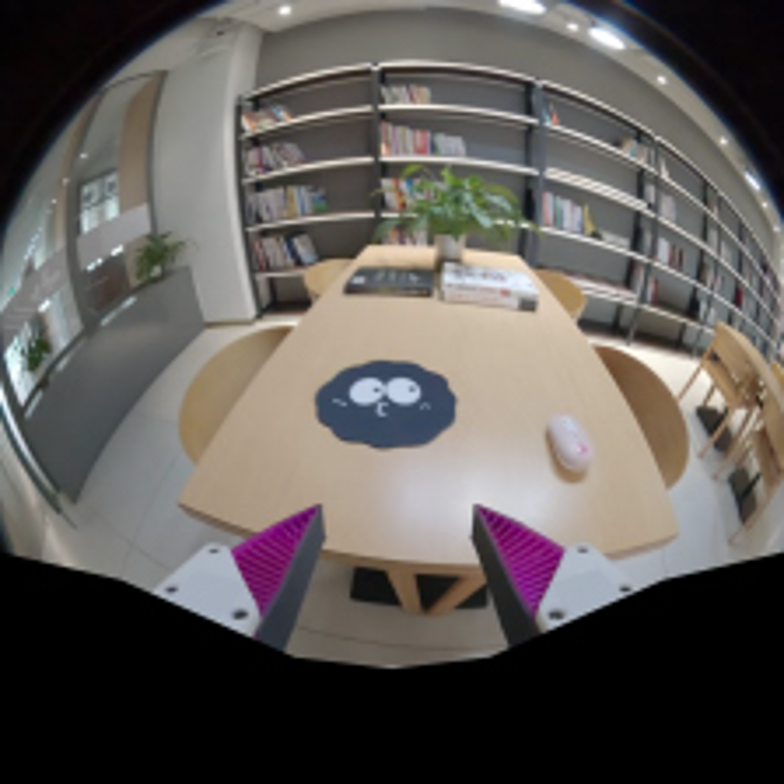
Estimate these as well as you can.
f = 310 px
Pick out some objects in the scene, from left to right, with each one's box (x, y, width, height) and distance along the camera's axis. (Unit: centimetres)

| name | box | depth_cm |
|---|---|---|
| green potted plant | [136, 231, 50, 53] | 174.8 |
| wooden chair | [178, 326, 112, 136] | 61.6 |
| wooden chair | [304, 259, 46, 42] | 113.1 |
| dark gray mouse pad | [315, 360, 140, 88] | 46.4 |
| black book | [346, 266, 88, 32] | 82.4 |
| green potted plant | [374, 164, 165, 106] | 75.4 |
| white book | [441, 290, 84, 22] | 75.2 |
| wooden chair | [536, 270, 52, 52] | 105.6 |
| white computer mouse | [546, 416, 49, 56] | 35.5 |

